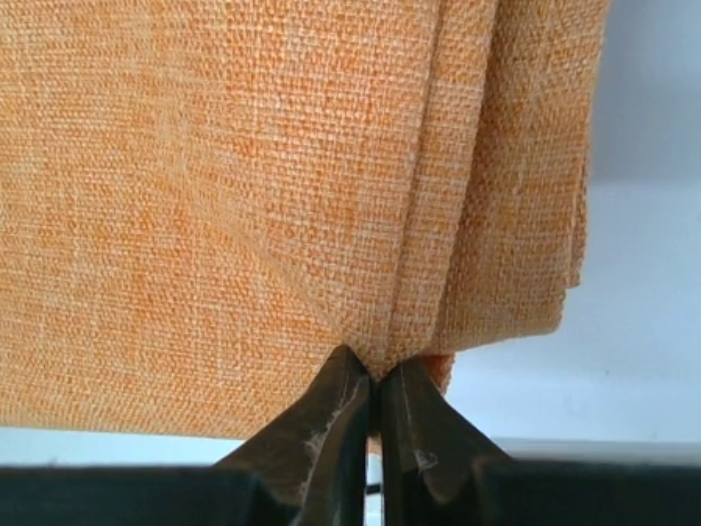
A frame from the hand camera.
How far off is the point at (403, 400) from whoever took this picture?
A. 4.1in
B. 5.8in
A.
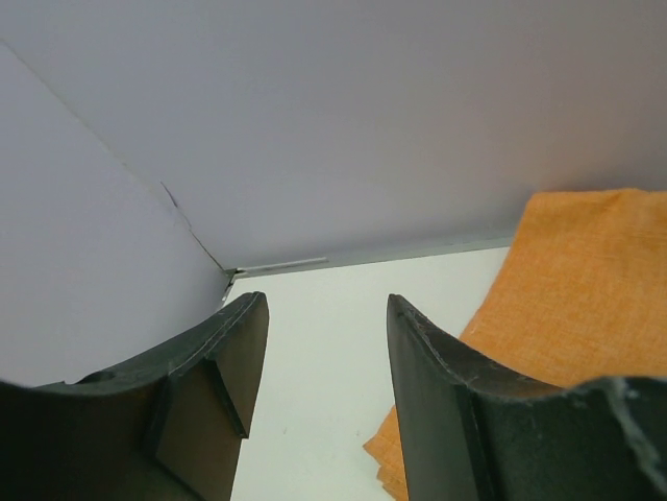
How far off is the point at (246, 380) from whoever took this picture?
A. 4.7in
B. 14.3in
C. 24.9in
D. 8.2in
A.
